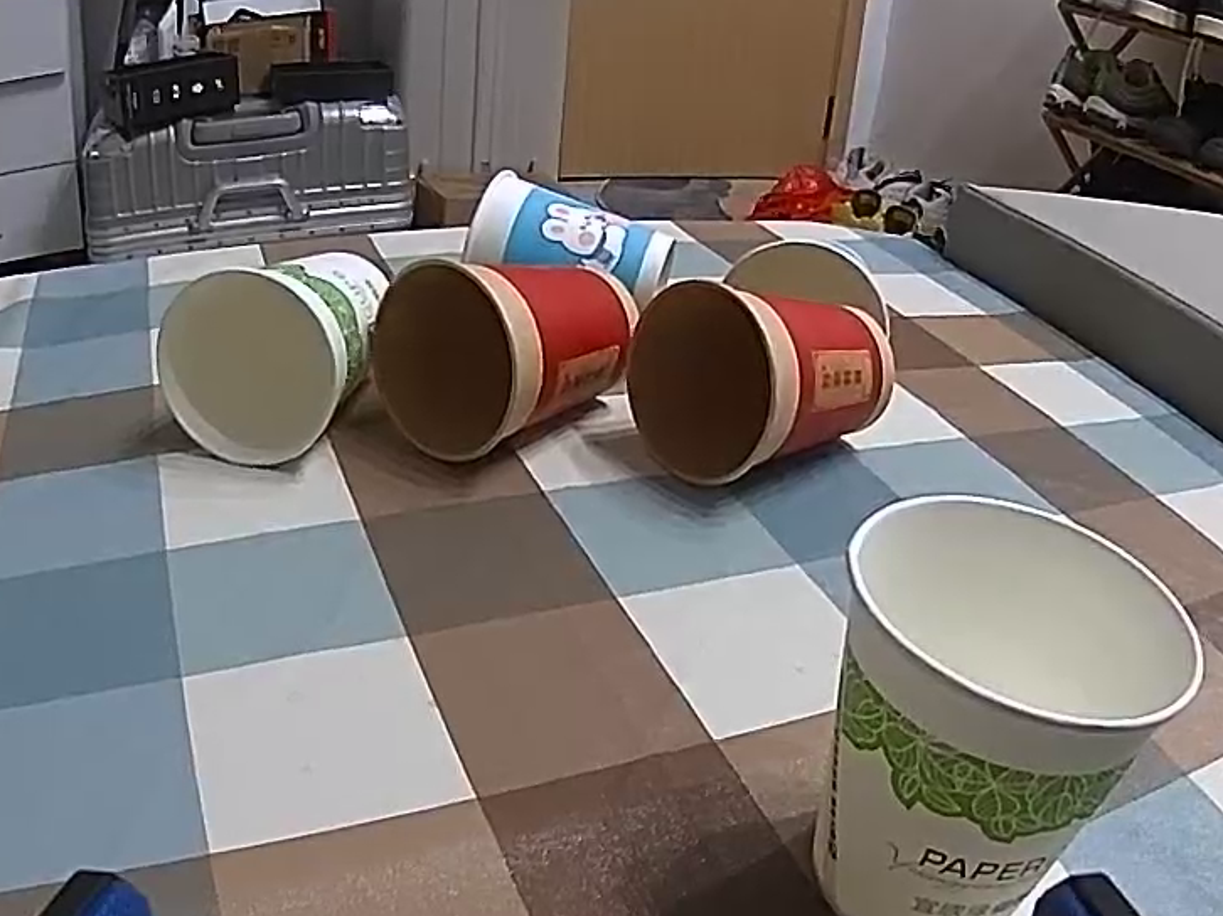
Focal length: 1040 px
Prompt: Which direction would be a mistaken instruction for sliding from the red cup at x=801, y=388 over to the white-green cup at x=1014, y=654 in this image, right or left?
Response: Left.

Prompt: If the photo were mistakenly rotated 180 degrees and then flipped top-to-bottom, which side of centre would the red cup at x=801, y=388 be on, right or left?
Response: Left.

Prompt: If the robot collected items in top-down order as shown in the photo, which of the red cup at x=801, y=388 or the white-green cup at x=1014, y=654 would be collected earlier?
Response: The red cup.

